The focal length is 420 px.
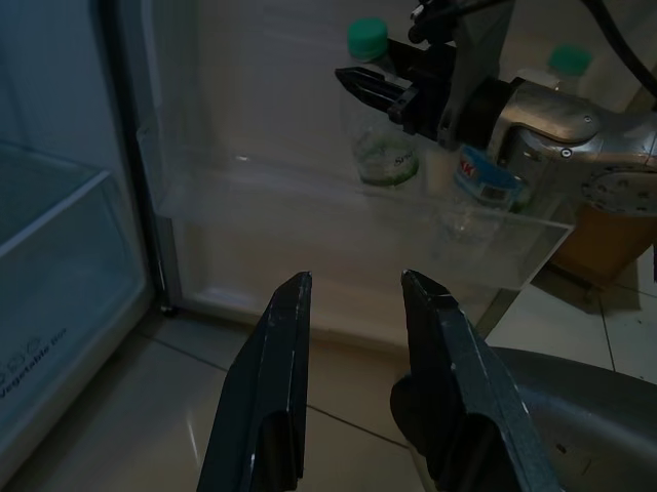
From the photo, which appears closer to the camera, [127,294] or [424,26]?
[424,26]

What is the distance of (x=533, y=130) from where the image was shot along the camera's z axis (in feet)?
0.85

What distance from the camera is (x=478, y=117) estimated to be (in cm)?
27.5

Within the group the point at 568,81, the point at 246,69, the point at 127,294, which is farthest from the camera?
the point at 127,294

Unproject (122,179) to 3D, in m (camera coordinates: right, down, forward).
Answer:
(-0.272, -0.083, 0.540)

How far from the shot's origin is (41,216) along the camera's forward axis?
48.3 centimetres

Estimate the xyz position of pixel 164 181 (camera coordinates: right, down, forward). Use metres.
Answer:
(-0.193, -0.071, 0.480)

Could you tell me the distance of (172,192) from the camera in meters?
0.49

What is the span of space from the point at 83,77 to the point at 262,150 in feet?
0.67

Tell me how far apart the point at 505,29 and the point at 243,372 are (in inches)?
10.70

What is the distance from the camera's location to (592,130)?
0.25 meters

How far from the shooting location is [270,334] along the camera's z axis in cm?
7.9

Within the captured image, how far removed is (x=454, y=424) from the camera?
0.229ft

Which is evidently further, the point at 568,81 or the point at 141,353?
the point at 141,353

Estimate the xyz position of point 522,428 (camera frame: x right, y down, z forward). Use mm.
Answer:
(29, 28, 64)

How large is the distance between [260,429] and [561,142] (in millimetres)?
259

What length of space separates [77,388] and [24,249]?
0.26m

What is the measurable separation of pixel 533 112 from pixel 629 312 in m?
0.98

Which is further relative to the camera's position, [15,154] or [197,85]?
[15,154]

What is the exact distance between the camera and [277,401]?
0.07m

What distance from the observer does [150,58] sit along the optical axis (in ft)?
1.28

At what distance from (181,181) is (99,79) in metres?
0.13

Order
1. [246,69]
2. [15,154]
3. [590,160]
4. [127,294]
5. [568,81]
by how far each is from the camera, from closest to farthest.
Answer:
[590,160]
[568,81]
[246,69]
[15,154]
[127,294]
